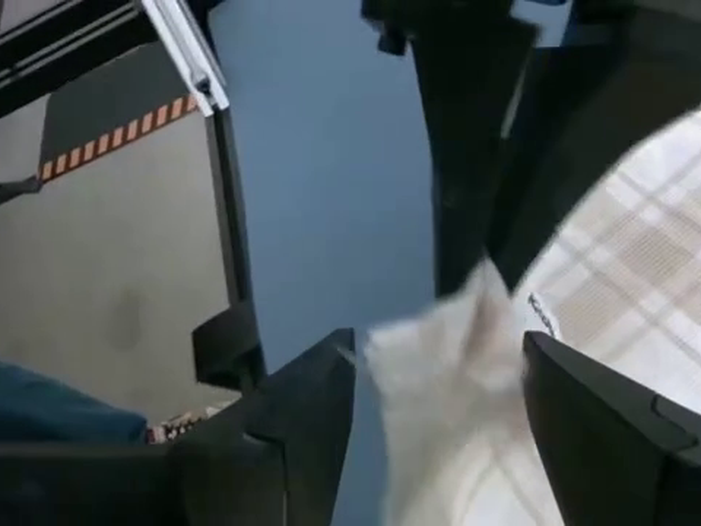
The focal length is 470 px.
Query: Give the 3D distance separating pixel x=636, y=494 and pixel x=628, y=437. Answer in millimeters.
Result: My estimate is 8 millimeters.
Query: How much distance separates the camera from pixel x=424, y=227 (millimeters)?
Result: 219 millimeters or so.
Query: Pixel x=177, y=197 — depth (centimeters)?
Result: I'd say 147.6 centimeters.
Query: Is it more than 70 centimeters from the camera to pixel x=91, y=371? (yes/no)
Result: Yes.
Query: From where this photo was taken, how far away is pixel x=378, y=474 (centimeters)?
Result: Close to 18.2 centimeters.
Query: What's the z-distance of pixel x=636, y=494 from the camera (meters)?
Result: Roughly 0.061 meters from the viewpoint.
